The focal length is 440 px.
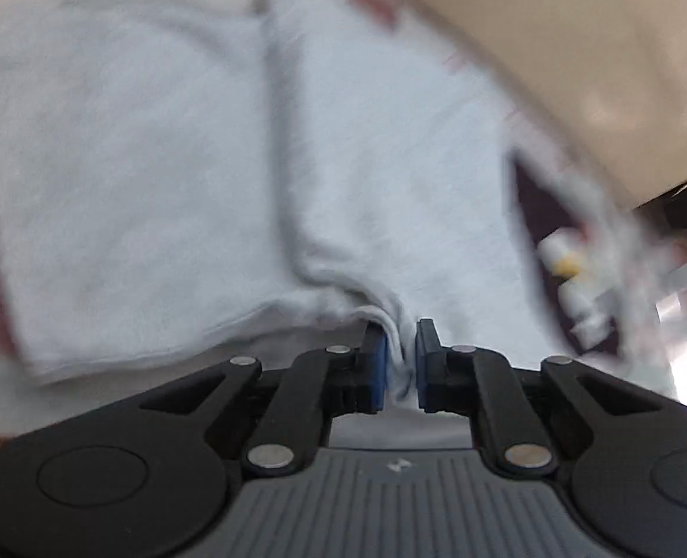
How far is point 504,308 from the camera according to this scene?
30.8 centimetres

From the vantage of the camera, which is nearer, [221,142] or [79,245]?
[79,245]

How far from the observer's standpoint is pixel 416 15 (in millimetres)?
450

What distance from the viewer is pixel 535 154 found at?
0.52 m

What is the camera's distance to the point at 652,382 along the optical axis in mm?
548

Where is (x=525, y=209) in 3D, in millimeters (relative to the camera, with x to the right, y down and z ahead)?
(193, -73, 433)

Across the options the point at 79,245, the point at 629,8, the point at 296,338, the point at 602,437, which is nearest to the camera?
the point at 602,437

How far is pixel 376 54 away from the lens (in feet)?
1.09

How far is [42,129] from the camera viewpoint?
0.509 ft

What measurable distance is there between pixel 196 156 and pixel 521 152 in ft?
1.38

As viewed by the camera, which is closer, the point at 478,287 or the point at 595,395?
the point at 595,395

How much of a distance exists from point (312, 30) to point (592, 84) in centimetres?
49.9

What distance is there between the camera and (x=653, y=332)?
0.63m

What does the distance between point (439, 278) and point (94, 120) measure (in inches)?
8.60

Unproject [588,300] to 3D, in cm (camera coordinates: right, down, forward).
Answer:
(28.9, 3.0, 46.4)

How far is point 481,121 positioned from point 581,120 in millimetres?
385

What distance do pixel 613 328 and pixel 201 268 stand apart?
521mm

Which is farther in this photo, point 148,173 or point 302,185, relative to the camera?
point 302,185

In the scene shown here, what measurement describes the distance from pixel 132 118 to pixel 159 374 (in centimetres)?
12.2

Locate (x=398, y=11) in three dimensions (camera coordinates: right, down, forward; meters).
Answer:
(0.055, -0.299, 0.422)

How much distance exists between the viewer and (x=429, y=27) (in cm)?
45.9

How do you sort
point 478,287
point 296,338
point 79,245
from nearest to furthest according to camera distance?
point 79,245 < point 296,338 < point 478,287

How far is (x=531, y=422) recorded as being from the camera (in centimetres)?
7.2
